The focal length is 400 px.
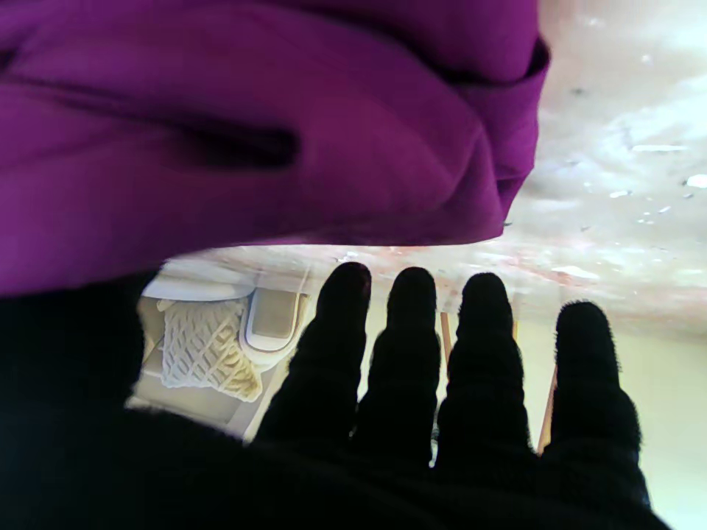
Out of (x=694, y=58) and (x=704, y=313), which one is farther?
(x=704, y=313)

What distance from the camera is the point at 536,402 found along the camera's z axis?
1.604 ft

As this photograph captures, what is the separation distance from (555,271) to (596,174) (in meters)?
0.13

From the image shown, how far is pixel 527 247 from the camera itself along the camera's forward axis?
0.721 feet

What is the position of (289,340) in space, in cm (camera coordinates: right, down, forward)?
(-11.0, 13.0, 70.8)

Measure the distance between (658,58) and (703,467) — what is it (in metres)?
0.49

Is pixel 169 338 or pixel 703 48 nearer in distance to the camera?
pixel 703 48

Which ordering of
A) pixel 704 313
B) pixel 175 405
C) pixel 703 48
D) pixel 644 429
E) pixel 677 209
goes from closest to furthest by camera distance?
1. pixel 703 48
2. pixel 677 209
3. pixel 704 313
4. pixel 644 429
5. pixel 175 405

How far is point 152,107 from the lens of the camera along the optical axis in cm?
7.8

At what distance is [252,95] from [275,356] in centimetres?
67.0

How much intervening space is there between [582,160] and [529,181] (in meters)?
0.02

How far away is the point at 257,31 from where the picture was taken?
0.08 m

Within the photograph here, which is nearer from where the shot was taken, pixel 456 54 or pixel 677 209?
pixel 456 54

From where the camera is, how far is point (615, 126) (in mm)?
105

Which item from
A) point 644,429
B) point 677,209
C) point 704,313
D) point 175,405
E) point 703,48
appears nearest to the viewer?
point 703,48

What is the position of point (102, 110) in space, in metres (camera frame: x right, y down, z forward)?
(-0.047, -0.029, 0.078)

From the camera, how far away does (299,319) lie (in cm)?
70.9

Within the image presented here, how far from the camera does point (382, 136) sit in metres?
0.09

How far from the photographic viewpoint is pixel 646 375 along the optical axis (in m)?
0.42

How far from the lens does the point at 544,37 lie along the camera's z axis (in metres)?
0.08

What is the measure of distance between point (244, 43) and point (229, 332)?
728 mm

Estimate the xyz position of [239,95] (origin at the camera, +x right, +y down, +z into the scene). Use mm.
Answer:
(-22, -32, 77)
